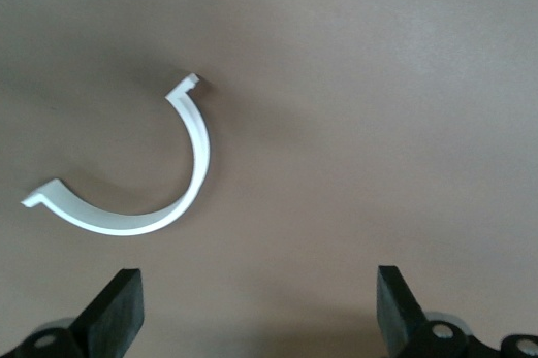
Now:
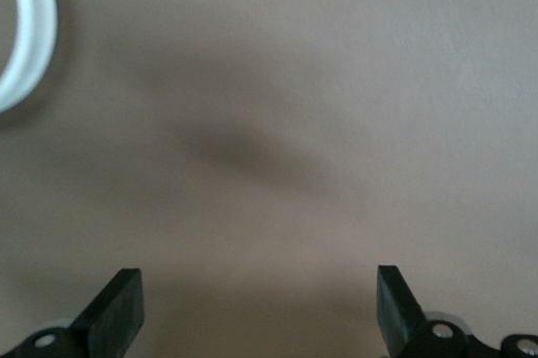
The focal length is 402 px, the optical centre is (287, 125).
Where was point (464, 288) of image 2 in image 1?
[494, 313]
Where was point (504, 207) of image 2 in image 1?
[522, 261]
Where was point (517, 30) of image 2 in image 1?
[534, 149]
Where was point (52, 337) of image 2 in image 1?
on the gripper
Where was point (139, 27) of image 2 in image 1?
[270, 156]
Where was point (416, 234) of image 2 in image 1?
[462, 281]
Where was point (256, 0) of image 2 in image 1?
[355, 136]
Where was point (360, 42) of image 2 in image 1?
[427, 161]
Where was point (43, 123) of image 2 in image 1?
[197, 221]
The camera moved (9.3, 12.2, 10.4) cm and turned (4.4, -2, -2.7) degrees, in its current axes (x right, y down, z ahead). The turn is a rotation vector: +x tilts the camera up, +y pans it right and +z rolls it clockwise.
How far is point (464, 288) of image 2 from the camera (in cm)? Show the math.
Match in image 1: (494, 313)
Lens distortion: small
Corrected for the turn = (494, 313) rotated by (-4.4, 2, 2.7) degrees = (511, 367)
Disparity in y = 367 - 288 = 79 px
Pixels from centre = 367 - 125 = 242 px
Depth = (focal length · move down - pixels from centre · move ahead) / disparity = (402 · 12.2 - 242 · 10.4) / 79 = (4904.4 - 2516.8) / 79 = 2387.6 / 79 = 30.2 cm
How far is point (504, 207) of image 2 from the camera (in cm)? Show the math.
Match in image 1: (522, 261)
Lens distortion: small
Corrected for the turn = (522, 261) rotated by (-4.4, 2, 2.7) degrees = (541, 312)
Disparity in y = 312 - 207 = 105 px
Pixels from centre = 312 - 125 = 187 px
Depth = (focal length · move down - pixels from centre · move ahead) / disparity = (402 · 12.2 - 187 · 10.4) / 105 = (4904.4 - 1944.8) / 105 = 2959.6 / 105 = 28.2 cm
